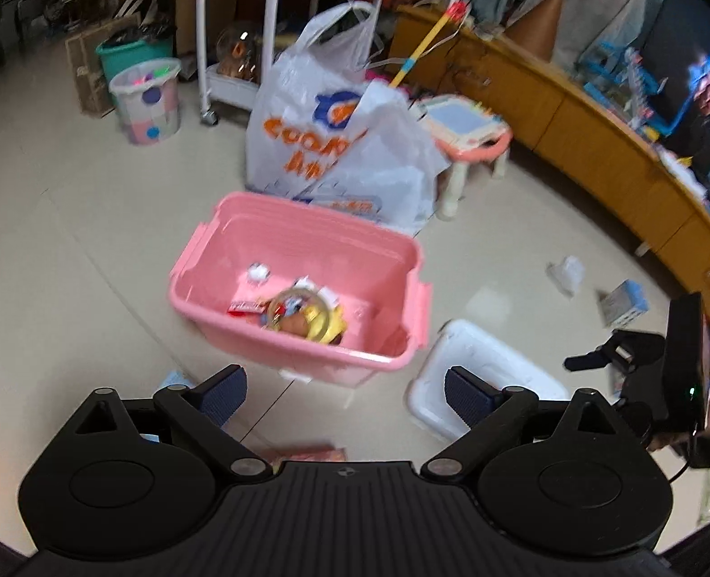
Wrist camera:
Give me the range from the camera to the pink storage bin near <263, 231>. I need it in centimetres. No need to be exact. Tell me briefly.
Answer:
Maybe 45 cm.
Between the white plastic bag near <336, 128> and the small blue box near <622, 304>, which is nearer the lens? Tell me briefly.
Answer:
Going with the white plastic bag.
Is the point at <564, 230> farther from the camera than the point at <274, 324>?
Answer:
Yes.
